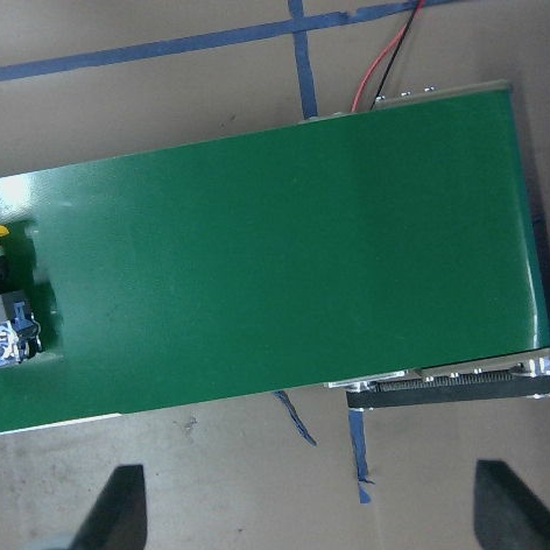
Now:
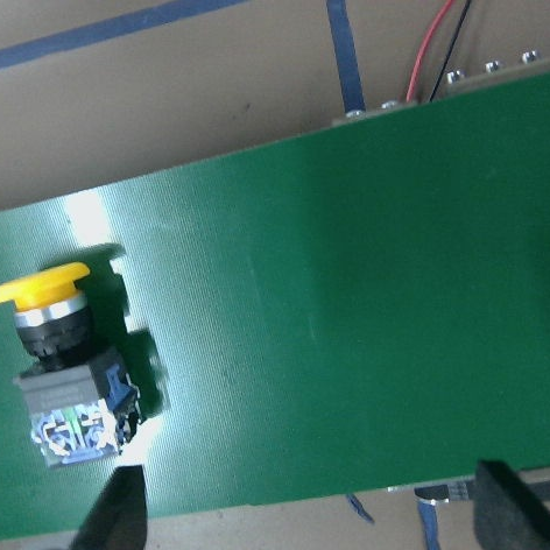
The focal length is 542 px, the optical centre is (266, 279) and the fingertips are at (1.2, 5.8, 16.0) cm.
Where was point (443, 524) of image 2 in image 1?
[369, 443]
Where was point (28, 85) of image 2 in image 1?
[61, 89]
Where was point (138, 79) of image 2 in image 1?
[148, 91]
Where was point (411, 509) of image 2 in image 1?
[345, 429]
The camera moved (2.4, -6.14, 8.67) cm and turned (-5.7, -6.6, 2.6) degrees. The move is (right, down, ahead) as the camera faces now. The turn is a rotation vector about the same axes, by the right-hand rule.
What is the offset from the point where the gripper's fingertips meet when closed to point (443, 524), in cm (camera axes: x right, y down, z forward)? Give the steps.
Match in image 1: (369, 443)
Lens distortion: small
With the camera's turn undone = (369, 443) rotated by (5.7, 6.6, -2.6) degrees = (438, 383)
Parallax in y = 383 - 524 = -141 px
Pixels from centre = 383 - 279 = 104 px
Depth = (focal length * move down - pixels from centre * move ahead) / parallax = (542 * (-6.14) - 104 * 8.67) / (-141) = (-3327.88 - 901.68) / (-141) = -4229.56 / (-141) = 30.0 cm
Right of the camera = (x - centre x) * depth / focal length = (443 - 266) * 30.0 / 542 = 9.8 cm
Down from the camera = (y - centre y) * depth / focal length = (524 - 279) * 30.0 / 542 = 13.6 cm
From the fingertips = (right, down, depth) - fingertips = (9.8, 13.6, 30.0) - (1.2, 5.8, 16.0) = (8.6, 7.8, 14.0) cm
Would closing now pinch that exact spot? no
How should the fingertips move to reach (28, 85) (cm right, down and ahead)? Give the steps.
Match in image 1: (61, 89)
Lens distortion: small
With the camera's turn undone = (61, 89) rotated by (5.7, 6.6, -2.6) degrees = (114, 43)
Parallax in x = 114 - 28 = 86 px
Pixels from centre = 114 - 266 = -152 px
Depth = (focal length * move right - pixels from centre * move ahead) / parallax = (542 * 2.4 - (-152) * 8.67) / 86 = (1300.8 - (-1317.84)) / 86 = 2618.64 / 86 = 30.4 cm
Right of the camera = (x - centre x) * depth / focal length = (28 - 266) * 30.4 / 542 = -13.3 cm
Down from the camera = (y - centre y) * depth / focal length = (85 - 279) * 30.4 / 542 = -10.9 cm
From the fingertips = (right, down, depth) - fingertips = (-13.3, -10.9, 30.4) - (1.2, 5.8, 16.0) = (-14.5, -16.7, 14.4) cm
Would closing now pinch that exact spot? no
